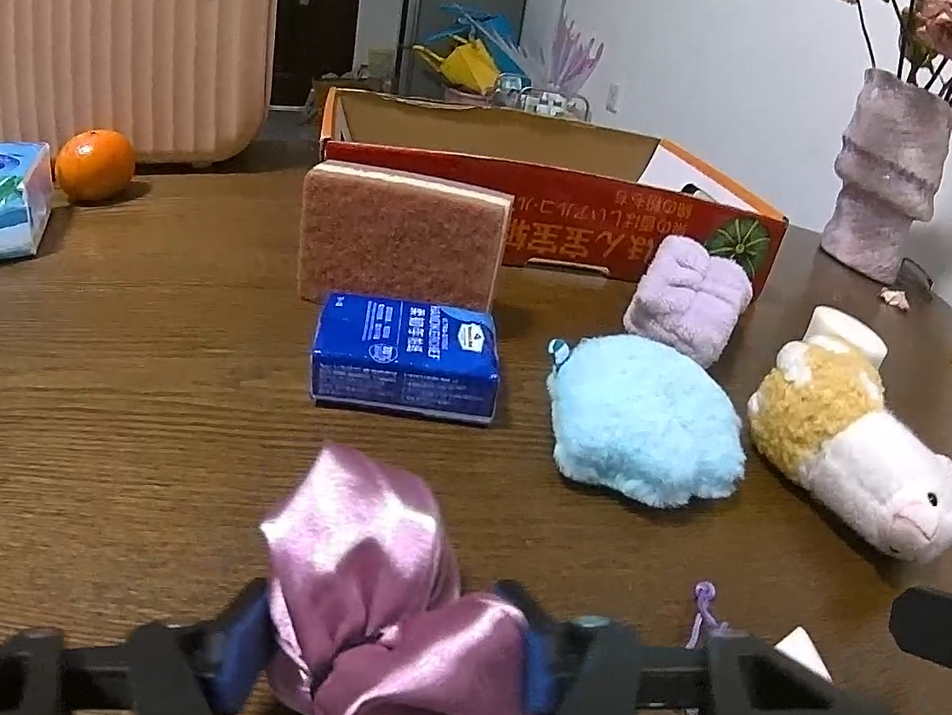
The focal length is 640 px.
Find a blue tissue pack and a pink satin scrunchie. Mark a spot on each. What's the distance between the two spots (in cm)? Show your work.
Blue tissue pack: at (404, 360), depth ~ 24.4 cm
Pink satin scrunchie: at (383, 619), depth ~ 12.6 cm
Gap in the image plane ~ 6.7 cm
Depth gap = 24.4 - 12.6 = 11.8 cm
Distance = sqrt(gap in the image plane**2 + depth gap**2) = sqrt(6.7**2 + 11.8**2) = 13.6 cm
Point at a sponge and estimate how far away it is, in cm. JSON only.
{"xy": [400, 236], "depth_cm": 28.9}
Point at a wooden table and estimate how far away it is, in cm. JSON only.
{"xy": [8, 415], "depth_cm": 23.2}
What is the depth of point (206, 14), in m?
0.403
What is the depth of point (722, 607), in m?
0.195
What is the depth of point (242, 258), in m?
0.361
